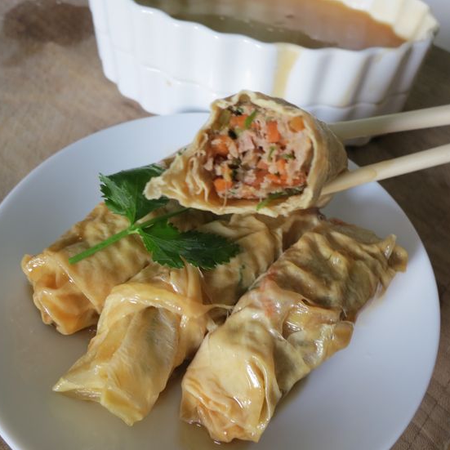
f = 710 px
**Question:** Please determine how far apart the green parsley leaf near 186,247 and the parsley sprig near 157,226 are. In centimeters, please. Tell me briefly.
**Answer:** Approximately 1.6 cm.

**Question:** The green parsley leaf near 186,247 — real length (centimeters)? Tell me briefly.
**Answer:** About 4.1 cm, I think.

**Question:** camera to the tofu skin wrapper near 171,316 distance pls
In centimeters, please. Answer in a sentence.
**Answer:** It's roughly 28.3 cm from the lens.

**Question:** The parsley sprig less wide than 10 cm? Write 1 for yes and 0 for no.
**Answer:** 1

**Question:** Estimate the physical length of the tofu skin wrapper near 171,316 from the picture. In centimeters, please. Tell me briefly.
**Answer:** Estimated 11.8 cm.

